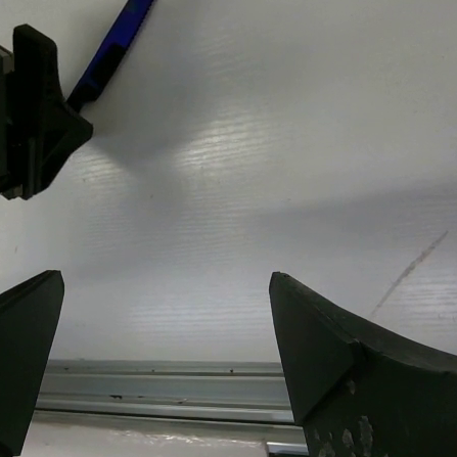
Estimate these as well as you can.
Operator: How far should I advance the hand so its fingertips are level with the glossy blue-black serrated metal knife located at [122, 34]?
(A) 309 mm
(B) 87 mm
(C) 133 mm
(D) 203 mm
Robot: (D) 203 mm
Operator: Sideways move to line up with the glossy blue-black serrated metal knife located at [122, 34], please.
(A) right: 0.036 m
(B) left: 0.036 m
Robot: (B) left: 0.036 m
